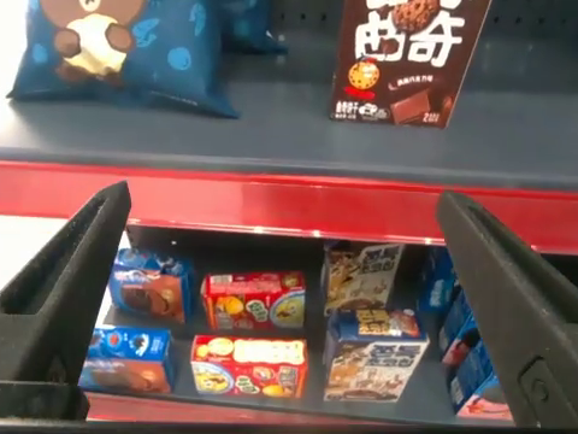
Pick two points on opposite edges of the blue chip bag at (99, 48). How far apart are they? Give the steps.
True size ~ 14.1 cm
Endpoints: (27, 43), (219, 58)
Size in pixels = sqrt((219 - 27)**2 + (58 - 43)**2) = 193 px
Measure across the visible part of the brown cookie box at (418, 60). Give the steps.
True size ~ 8.8 cm
Endpoints: (338, 55), (468, 64)
Size in pixels = sqrt((468 - 338)**2 + (64 - 55)**2) = 130 px
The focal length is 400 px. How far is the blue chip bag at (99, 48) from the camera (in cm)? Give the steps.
Distance = focal length * true size / size in pixels = 400 * 14.1 / 193 = 29.2 cm
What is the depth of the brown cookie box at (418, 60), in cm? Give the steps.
Distance = focal length * true size / size in pixels = 400 * 8.8 / 130 = 27.1 cm
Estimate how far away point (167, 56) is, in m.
0.276
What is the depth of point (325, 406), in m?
0.521
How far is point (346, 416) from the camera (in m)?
0.520
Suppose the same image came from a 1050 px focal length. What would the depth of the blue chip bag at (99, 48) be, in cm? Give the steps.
Distance = focal length * true size / size in pixels = 1050 * 14.1 / 193 = 76.7 cm
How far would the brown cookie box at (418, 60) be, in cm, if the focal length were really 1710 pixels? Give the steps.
Distance = focal length * true size / size in pixels = 1710 * 8.8 / 130 = 115.8 cm
